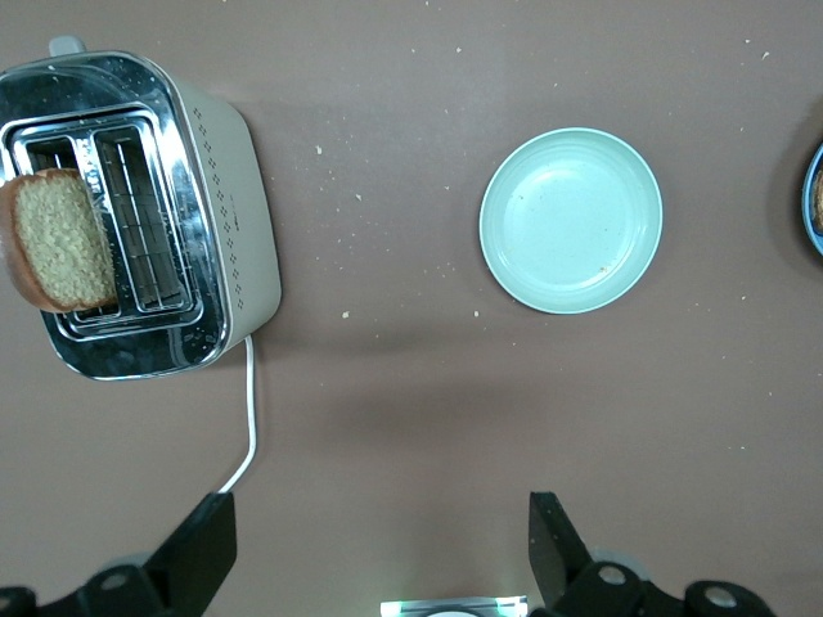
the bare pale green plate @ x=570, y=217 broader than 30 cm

nope

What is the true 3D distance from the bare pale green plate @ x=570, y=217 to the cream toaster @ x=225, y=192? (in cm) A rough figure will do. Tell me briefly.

The distance from the bare pale green plate @ x=570, y=217 to the cream toaster @ x=225, y=192 is 36 cm.

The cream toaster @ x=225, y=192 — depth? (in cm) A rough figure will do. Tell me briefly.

The camera is separated from the cream toaster @ x=225, y=192 by 42 cm.

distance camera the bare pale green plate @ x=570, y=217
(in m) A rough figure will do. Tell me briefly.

The z-distance from the camera to the bare pale green plate @ x=570, y=217 is 0.55 m.

